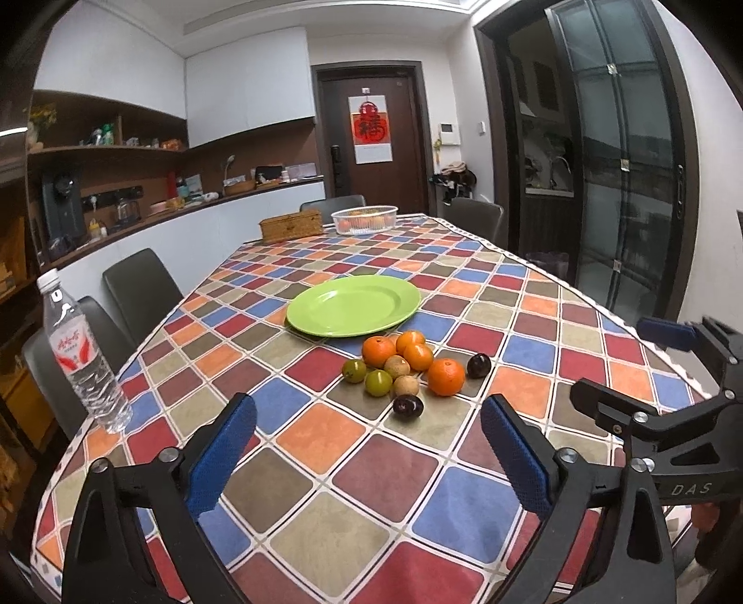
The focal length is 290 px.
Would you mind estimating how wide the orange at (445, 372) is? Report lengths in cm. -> 3.9 cm
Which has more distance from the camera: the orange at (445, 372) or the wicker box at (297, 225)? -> the wicker box
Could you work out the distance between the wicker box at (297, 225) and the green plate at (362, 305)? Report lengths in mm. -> 751 mm
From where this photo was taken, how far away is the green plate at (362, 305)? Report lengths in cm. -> 48.7 cm
